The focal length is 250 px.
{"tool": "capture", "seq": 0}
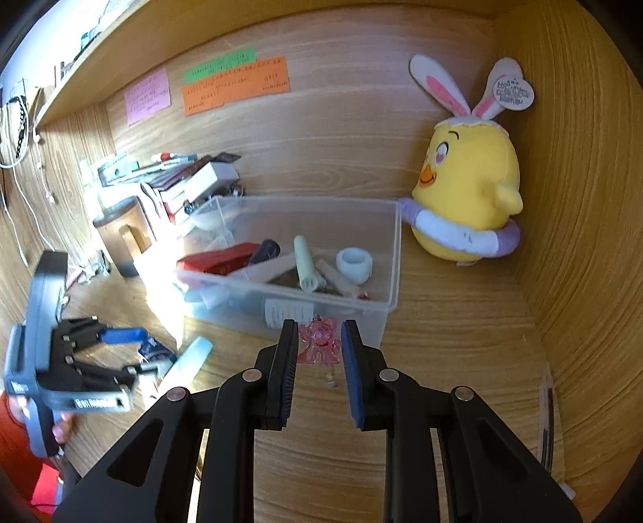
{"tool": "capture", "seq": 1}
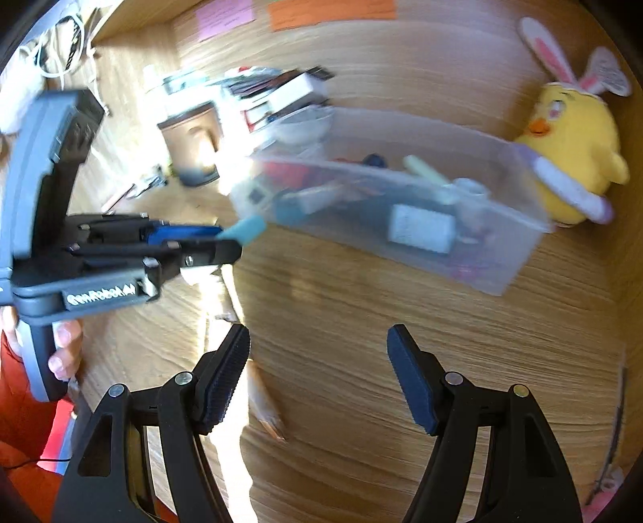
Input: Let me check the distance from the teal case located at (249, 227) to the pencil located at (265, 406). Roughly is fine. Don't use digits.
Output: one hundred twenty-one millimetres
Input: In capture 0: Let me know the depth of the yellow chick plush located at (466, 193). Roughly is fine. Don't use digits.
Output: two hundred four millimetres
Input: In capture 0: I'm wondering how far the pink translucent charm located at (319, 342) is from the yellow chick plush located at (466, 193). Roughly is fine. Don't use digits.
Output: one hundred ninety-nine millimetres
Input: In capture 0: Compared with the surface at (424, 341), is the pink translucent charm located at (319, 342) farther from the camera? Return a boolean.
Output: false
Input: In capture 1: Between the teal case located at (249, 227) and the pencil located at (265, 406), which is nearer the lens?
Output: the pencil
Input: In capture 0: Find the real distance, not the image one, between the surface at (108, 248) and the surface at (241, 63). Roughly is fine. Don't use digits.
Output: three hundred sixty millimetres
